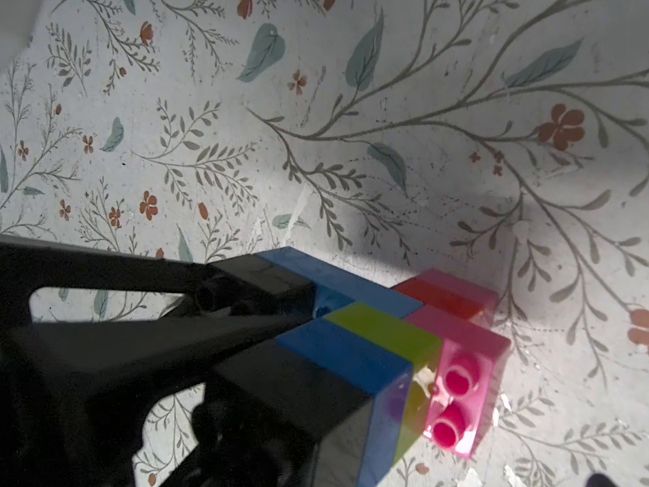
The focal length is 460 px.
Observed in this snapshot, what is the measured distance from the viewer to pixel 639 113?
0.451 feet

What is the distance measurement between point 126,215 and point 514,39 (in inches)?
10.07

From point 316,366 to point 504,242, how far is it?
10.1 cm

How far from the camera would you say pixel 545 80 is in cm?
15.5

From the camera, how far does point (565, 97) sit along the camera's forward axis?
0.152 m

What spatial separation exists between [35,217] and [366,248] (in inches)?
11.28

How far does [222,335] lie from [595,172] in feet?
0.434

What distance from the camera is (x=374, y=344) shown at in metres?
0.122

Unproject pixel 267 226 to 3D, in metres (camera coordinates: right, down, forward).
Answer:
(-0.027, -0.009, 0.249)

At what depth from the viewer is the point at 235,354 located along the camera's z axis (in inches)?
4.51

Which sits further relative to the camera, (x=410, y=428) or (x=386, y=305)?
(x=386, y=305)

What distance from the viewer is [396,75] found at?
19.3 centimetres

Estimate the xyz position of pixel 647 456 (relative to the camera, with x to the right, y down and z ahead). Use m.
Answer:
(0.118, 0.073, 0.148)

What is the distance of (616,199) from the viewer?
14.5 centimetres

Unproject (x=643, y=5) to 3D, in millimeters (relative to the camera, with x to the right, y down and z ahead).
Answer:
(106, -74, 133)

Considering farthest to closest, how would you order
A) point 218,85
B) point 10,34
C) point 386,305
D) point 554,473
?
point 218,85, point 554,473, point 386,305, point 10,34

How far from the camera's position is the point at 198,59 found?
0.867 ft

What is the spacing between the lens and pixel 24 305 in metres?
0.138

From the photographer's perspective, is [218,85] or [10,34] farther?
[218,85]

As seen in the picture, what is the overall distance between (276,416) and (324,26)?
0.564 feet

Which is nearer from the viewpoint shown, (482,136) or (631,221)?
(631,221)

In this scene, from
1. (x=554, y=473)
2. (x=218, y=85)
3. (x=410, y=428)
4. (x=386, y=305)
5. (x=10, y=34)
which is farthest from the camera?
(x=218, y=85)

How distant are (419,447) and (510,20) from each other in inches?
6.90
